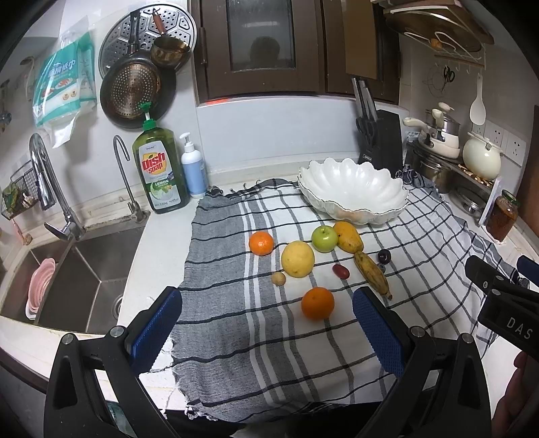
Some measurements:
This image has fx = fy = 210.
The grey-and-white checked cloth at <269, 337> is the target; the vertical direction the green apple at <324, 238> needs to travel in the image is down.
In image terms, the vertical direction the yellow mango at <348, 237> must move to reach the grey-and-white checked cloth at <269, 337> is down.
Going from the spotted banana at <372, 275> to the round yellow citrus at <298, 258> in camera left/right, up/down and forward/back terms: 12.4 centimeters left, 3.0 centimeters up and 0.9 centimeters forward.
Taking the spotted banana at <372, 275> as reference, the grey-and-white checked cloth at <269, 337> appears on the left side in the photo.
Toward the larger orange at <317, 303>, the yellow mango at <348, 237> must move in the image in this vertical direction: down.
